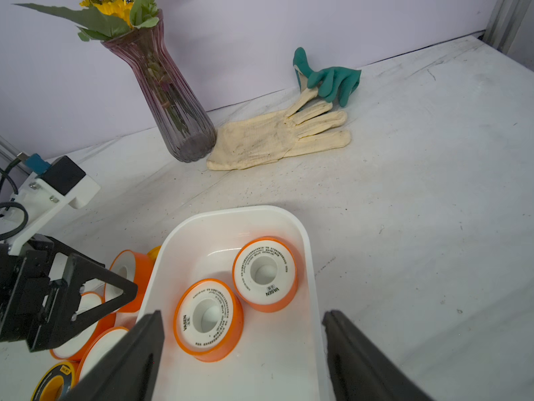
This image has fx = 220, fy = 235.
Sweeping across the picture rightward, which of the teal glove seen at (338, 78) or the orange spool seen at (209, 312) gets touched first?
the orange spool
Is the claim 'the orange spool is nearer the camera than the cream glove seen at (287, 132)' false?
no
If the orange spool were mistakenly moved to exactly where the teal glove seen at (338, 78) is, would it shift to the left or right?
right
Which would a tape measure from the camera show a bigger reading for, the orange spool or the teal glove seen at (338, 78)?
the teal glove
